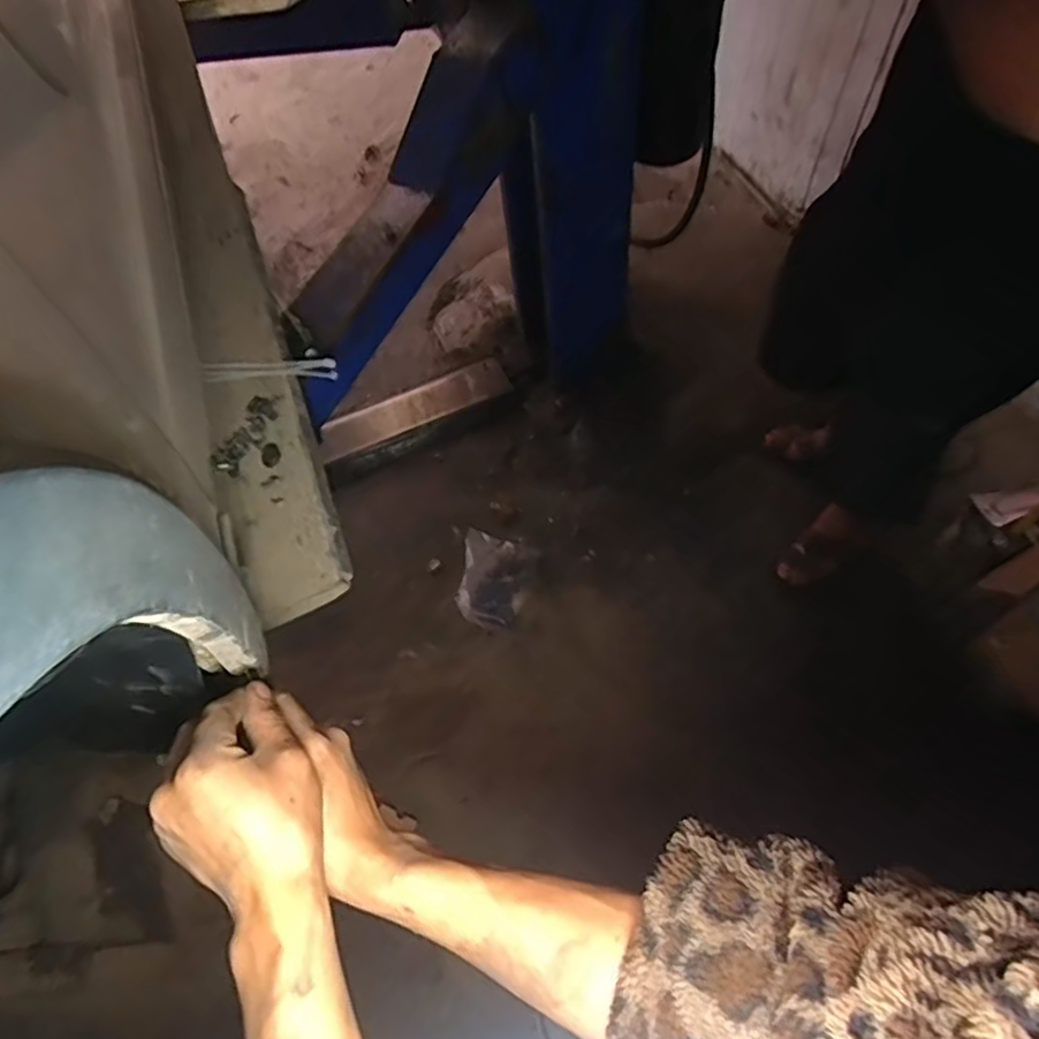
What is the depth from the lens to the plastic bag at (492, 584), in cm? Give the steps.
Edges: (504, 538), (483, 627)
Physical size across the line of sight ~ 22.5 cm
Size in the image = sqrt((504 - 483)**2 + (627 - 538)**2) = 91 px
Focal length ~ 670 px
Distance from the camera = focal length * physical size / size in the image = 670 * 22.5 / 91 = 165.7 cm
